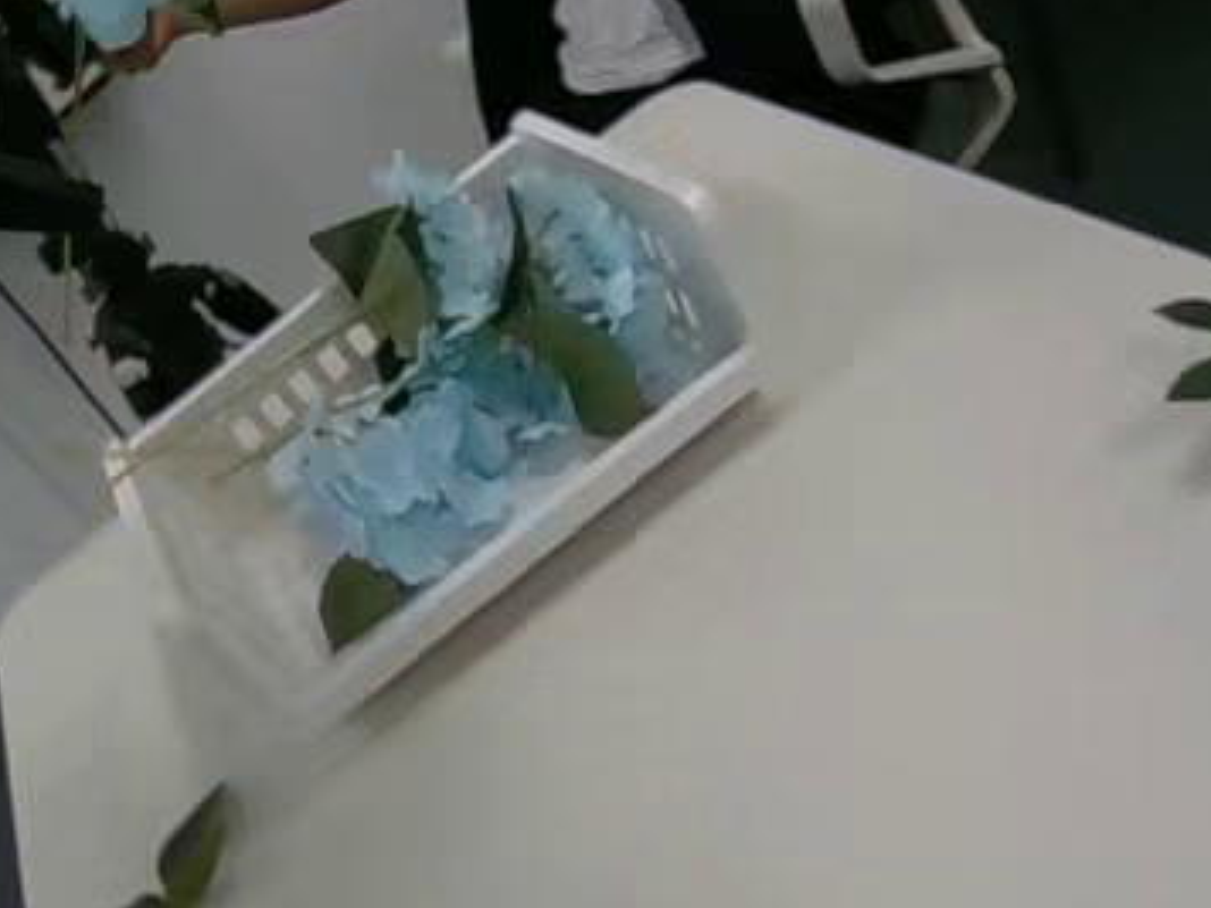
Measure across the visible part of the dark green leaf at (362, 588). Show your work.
Physical size ~ 4.8 cm
Endpoints: (324, 618), (383, 573)
Apparent size = sqrt((383 - 324)**2 + (618 - 573)**2) = 74 px
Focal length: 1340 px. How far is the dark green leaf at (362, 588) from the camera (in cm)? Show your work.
Distance from the camera = focal length * physical size / apparent size = 1340 * 4.8 / 74 = 86.9 cm
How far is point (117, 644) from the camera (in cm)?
96.7
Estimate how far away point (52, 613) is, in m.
1.051
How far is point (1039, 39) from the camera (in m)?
1.971
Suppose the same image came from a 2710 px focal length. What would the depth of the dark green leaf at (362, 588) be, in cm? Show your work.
Distance from the camera = focal length * physical size / apparent size = 2710 * 4.8 / 74 = 175.8 cm
